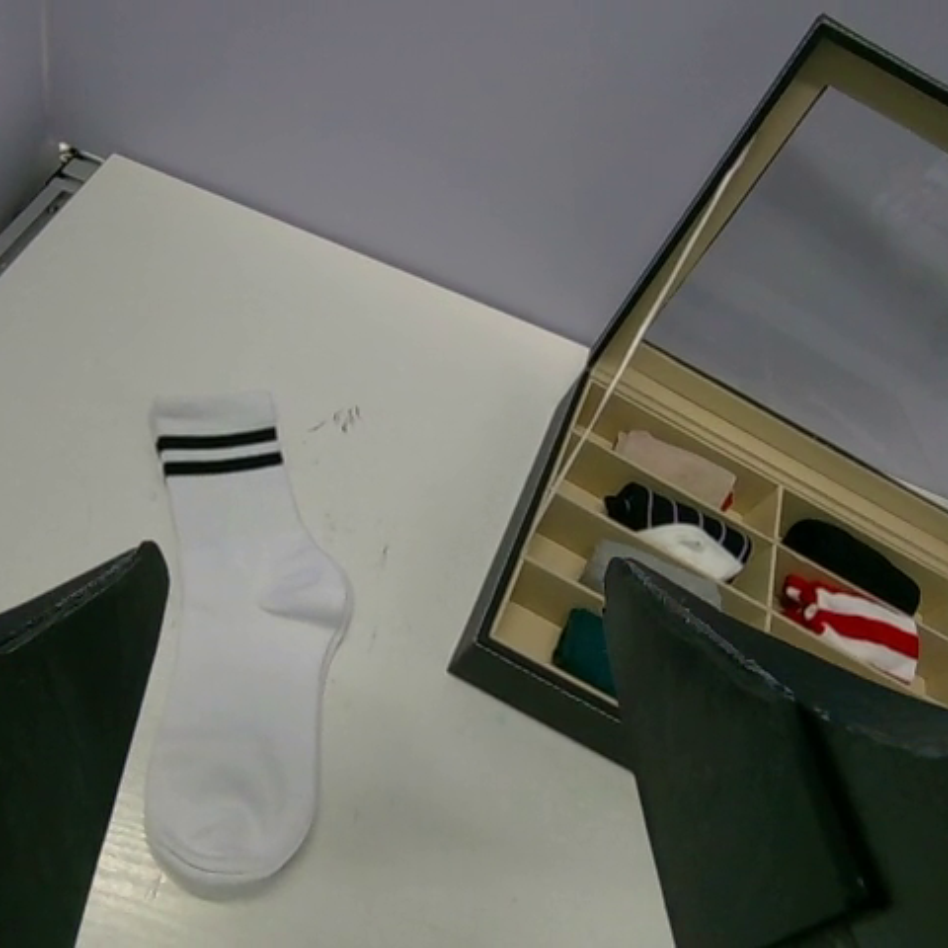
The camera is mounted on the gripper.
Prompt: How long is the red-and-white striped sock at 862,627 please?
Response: 9.6 cm.

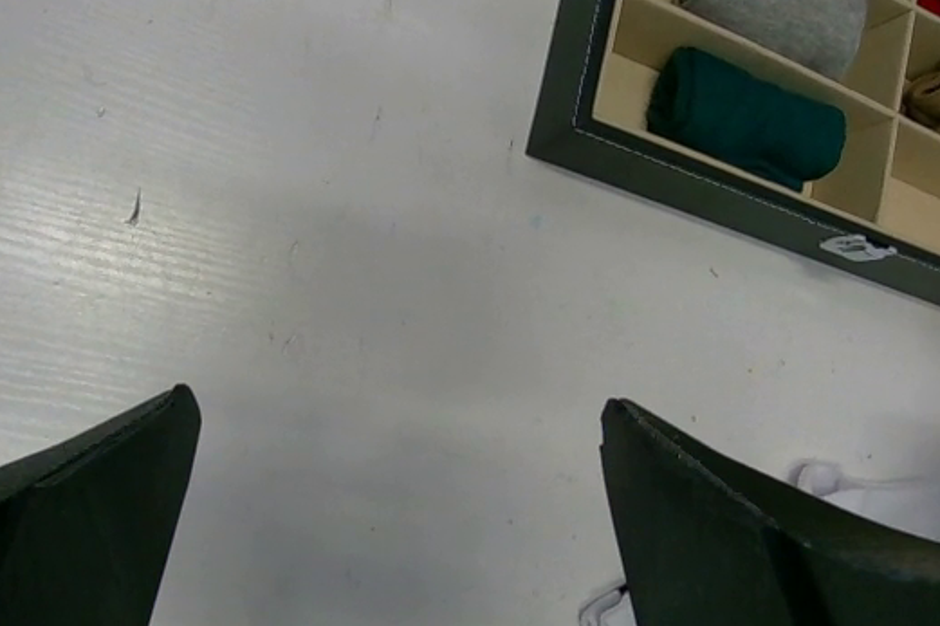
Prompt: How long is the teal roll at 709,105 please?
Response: 9.4 cm.

